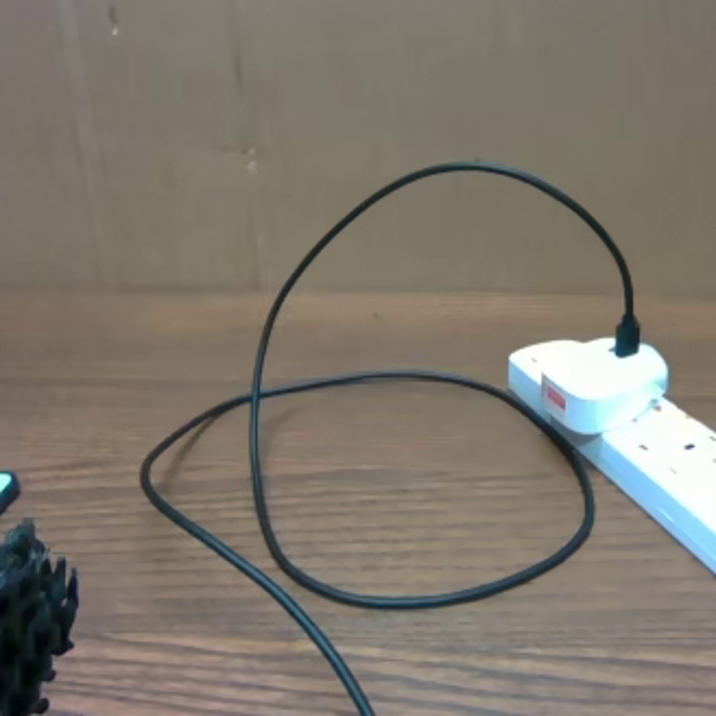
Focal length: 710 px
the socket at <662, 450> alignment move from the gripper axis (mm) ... right 125, down 150
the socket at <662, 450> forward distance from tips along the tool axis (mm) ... 245
